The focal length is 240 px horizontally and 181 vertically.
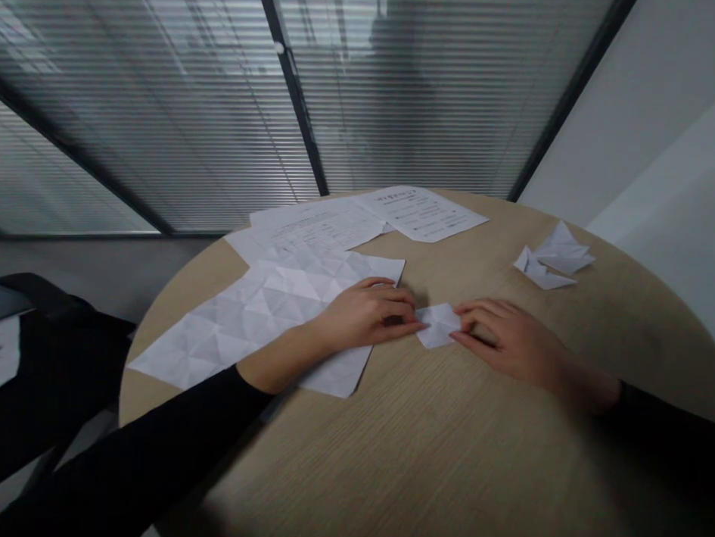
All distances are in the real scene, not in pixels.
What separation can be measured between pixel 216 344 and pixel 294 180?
1.253 m

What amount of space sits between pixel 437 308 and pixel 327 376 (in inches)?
7.63

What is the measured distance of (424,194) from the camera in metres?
0.635

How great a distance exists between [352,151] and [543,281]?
114.5 centimetres

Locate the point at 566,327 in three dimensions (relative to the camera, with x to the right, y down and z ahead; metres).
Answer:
(0.297, 0.111, 0.304)

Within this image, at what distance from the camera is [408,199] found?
2.050 ft

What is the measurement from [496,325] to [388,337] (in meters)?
0.135

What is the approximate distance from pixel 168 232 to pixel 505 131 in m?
2.148

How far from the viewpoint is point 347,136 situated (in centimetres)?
110.2

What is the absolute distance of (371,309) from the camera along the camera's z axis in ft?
0.919

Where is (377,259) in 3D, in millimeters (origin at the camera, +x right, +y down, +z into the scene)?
(39, -21, 450)

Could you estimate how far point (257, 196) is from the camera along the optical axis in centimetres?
147.2

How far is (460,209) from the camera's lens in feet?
1.864

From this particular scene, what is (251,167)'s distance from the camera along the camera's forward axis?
4.300 ft

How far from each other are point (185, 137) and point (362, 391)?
5.011 ft

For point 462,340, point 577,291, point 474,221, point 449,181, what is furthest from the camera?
point 449,181

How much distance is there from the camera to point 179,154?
4.259ft

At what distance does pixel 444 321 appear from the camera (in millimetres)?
339

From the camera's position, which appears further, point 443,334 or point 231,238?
point 231,238

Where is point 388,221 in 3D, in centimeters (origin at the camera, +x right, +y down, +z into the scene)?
(7.3, -14.2, 54.9)

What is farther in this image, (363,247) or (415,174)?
(415,174)

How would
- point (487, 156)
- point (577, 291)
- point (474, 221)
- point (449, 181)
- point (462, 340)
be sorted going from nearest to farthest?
point (462, 340) < point (577, 291) < point (474, 221) < point (487, 156) < point (449, 181)

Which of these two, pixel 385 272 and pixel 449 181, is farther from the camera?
pixel 449 181
